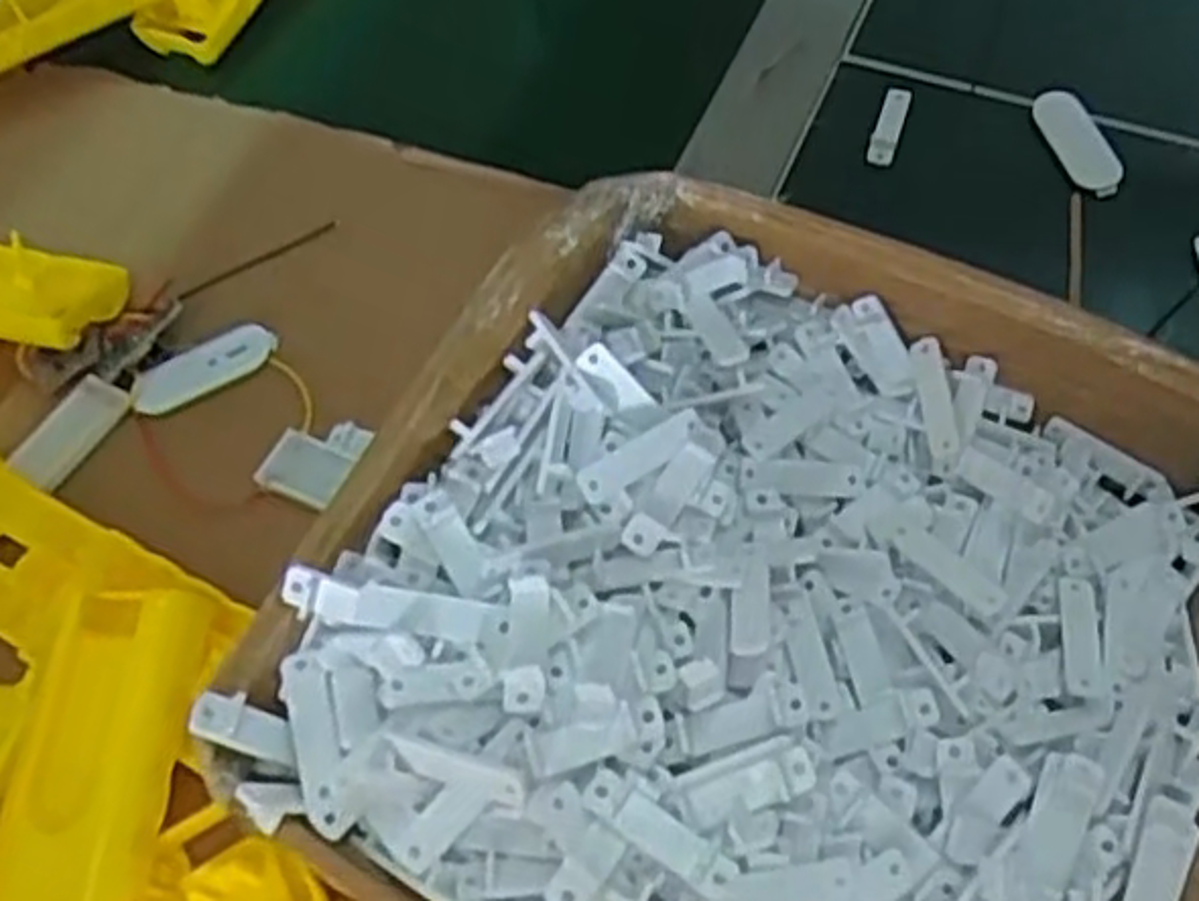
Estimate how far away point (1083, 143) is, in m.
0.466
